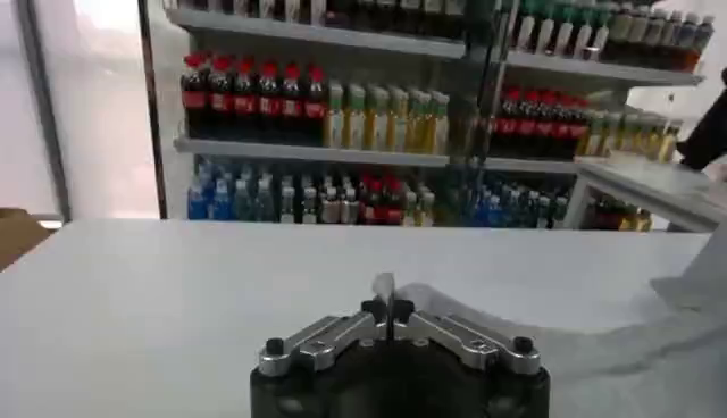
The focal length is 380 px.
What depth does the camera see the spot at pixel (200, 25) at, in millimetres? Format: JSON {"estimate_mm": 1047}
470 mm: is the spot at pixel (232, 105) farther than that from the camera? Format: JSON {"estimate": true}
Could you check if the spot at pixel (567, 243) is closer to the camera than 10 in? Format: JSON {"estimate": false}
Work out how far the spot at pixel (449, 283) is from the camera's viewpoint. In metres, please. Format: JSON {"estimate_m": 0.412}
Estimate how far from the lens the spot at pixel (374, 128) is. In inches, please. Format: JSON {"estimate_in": 48.7}
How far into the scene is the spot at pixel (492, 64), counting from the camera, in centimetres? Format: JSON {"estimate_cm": 108.0}
